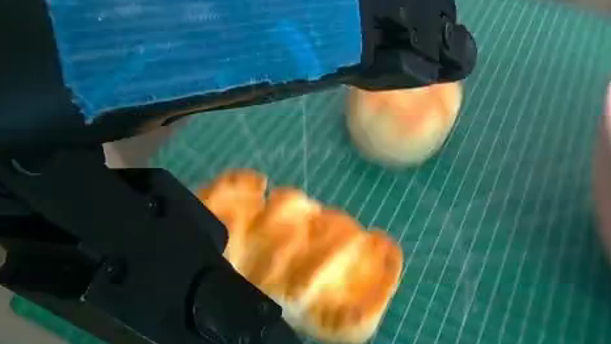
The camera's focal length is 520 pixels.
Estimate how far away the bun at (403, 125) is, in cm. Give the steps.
True size ≈ 6.5 cm
Edges: (349, 128), (454, 123)
Size in pixels = √((454 - 349)² + (128 - 123)²) = 105 px
Distance = focal length × true size / size in pixels = 520 × 6.5 / 105 = 32.2 cm
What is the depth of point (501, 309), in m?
0.27
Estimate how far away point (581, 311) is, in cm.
27.1
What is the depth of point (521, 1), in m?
0.47
